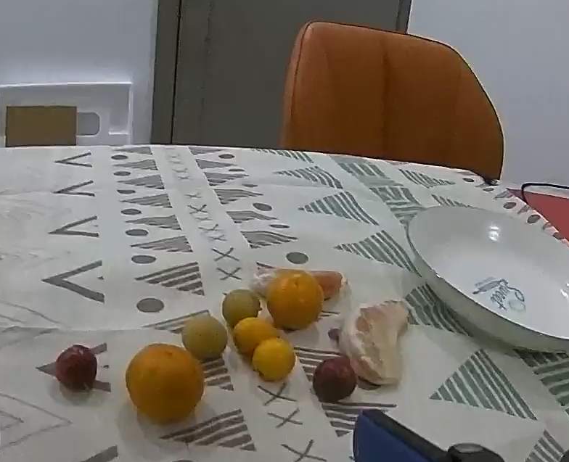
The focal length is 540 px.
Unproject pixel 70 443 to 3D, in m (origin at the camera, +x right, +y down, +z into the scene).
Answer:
(-0.105, 0.106, 0.239)

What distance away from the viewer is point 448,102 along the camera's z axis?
1013mm

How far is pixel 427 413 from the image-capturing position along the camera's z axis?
310 mm

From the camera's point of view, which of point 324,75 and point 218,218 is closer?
point 218,218

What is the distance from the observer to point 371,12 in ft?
6.040

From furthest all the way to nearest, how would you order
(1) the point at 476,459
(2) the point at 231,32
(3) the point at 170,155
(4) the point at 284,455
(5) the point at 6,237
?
1. (2) the point at 231,32
2. (3) the point at 170,155
3. (5) the point at 6,237
4. (4) the point at 284,455
5. (1) the point at 476,459

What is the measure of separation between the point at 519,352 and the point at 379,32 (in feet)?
2.546

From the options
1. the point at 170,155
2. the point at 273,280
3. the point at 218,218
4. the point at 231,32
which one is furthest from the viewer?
the point at 231,32

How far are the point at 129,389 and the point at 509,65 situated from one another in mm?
1453

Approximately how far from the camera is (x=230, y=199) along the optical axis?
52.7 centimetres

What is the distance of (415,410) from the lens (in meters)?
0.313

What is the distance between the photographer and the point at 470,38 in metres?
1.548

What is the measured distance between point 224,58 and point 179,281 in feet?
5.056

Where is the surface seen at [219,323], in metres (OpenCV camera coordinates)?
(-0.039, 0.057, 0.325)

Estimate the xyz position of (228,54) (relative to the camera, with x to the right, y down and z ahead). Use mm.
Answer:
(-172, -608, 1784)

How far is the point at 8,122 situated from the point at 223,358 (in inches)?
63.85

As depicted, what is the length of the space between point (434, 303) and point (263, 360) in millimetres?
177

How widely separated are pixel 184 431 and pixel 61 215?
10.38 inches

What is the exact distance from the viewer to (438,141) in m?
1.026

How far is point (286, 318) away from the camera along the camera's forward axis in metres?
0.355

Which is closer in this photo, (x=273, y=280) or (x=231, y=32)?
(x=273, y=280)

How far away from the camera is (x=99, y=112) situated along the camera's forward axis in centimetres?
171.9

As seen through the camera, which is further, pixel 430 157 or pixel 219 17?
pixel 219 17
